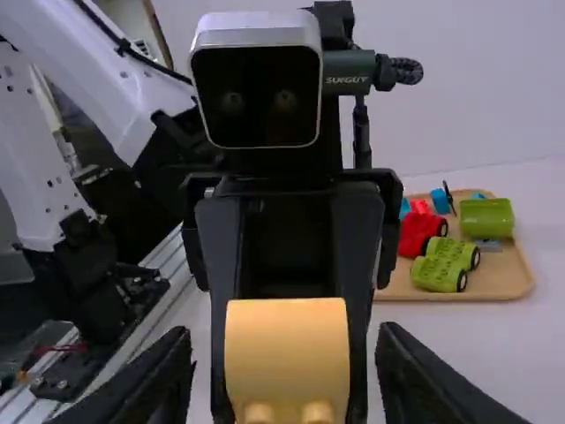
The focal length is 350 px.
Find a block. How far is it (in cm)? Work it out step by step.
Location: (287, 353)
Edge pixels: (224, 360), (349, 360)
Span in pixels = 349 - 224 = 125 px
Actual span ≈ 3.1 cm
Depth = focal length * actual span / span in pixels = 350 * 3.1 / 125 = 8.7 cm
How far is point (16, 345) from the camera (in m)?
0.50
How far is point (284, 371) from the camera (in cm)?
8.5
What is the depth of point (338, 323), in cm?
8.8
